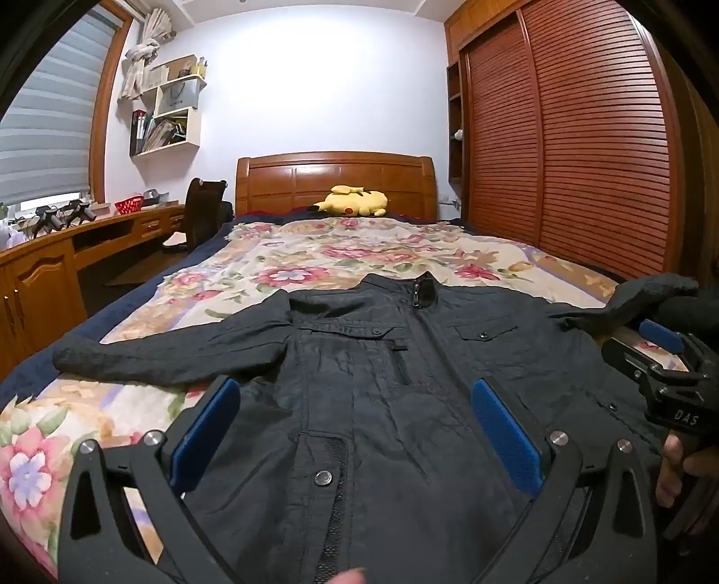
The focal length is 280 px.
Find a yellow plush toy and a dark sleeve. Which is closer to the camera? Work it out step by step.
Yellow plush toy: at (350, 201), depth ≈ 167.0 cm
Dark sleeve: at (241, 345), depth ≈ 34.8 cm
Comparison: 34.8 < 167.0
Closer to the camera: dark sleeve
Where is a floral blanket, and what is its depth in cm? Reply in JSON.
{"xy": [305, 258], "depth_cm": 92.3}
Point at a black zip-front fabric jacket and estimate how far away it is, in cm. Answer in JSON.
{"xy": [358, 380], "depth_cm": 31.0}
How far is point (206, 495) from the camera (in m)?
0.141
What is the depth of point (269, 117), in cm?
166.1
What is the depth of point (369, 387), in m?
0.296
